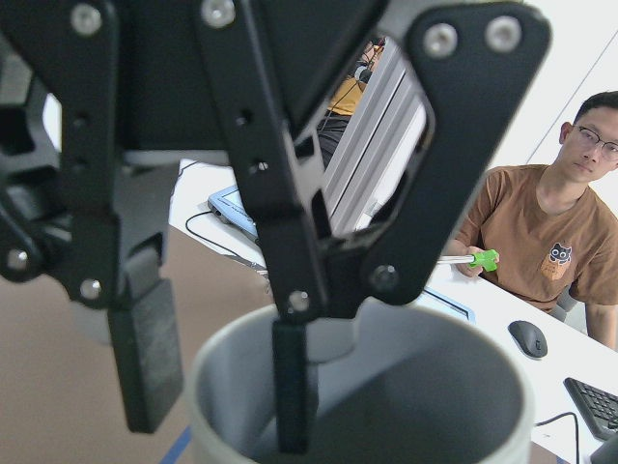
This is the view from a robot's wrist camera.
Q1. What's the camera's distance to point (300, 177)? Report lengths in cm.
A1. 9.5 centimetres

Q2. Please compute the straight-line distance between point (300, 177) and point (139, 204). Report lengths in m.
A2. 0.042 metres

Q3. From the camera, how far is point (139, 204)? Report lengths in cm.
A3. 10.9 centimetres

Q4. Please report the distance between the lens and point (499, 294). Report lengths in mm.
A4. 1195 millimetres

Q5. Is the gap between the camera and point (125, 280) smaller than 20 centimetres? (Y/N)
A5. Y

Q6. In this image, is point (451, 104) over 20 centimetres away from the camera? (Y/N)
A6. N

